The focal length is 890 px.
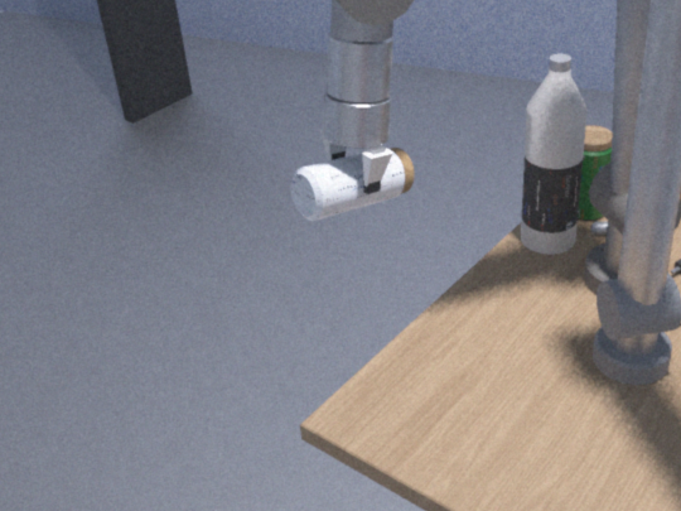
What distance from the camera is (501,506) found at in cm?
100.2

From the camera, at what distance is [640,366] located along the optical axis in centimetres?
111.4

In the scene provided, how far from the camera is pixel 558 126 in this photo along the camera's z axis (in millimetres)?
1248

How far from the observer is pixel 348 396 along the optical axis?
1162 mm

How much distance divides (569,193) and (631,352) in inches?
11.46

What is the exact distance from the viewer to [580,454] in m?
1.051

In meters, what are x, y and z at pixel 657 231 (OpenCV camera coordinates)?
(0.371, -0.028, 1.017)

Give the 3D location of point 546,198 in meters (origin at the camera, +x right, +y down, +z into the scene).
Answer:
(0.311, -0.085, 1.321)

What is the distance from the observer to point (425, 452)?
107.5 cm

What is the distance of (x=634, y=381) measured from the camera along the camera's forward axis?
3.698 feet

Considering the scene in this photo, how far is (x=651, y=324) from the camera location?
1087mm

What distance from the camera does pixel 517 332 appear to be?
1.236 metres

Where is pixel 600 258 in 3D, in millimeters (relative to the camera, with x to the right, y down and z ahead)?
(388, 4, 1302)
